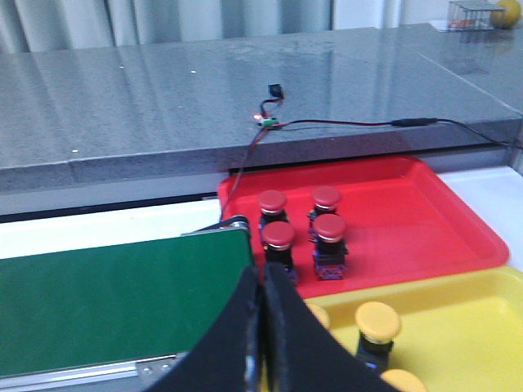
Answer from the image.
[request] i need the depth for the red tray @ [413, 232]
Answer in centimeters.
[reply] 54.8
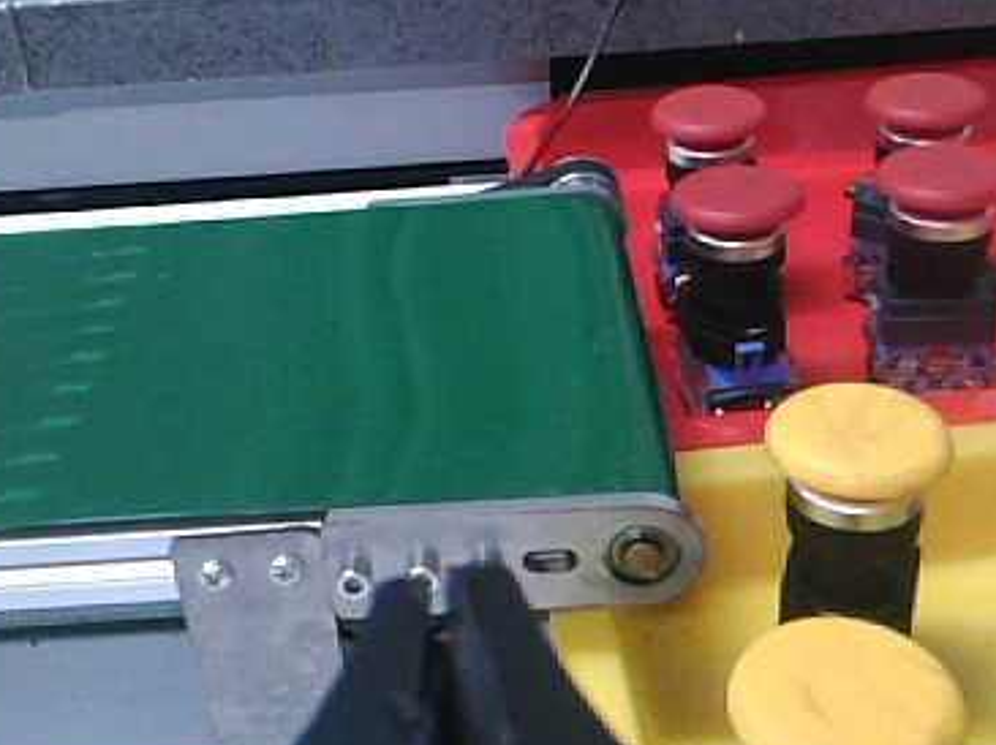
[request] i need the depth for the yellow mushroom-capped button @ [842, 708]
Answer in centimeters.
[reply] 22.2
